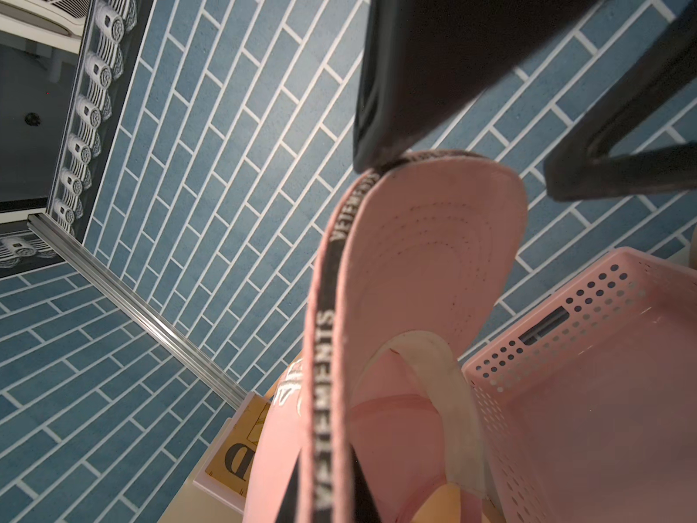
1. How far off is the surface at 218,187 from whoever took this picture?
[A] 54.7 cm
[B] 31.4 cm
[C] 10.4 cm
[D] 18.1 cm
[A]
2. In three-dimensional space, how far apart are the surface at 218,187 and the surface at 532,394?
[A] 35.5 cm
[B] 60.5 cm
[B]
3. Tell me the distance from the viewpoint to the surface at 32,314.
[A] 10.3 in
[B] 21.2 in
[B]
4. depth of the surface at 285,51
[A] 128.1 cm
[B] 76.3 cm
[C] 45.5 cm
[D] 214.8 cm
[C]
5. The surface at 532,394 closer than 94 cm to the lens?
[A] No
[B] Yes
[B]
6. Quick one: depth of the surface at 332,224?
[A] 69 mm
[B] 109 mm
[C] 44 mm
[A]
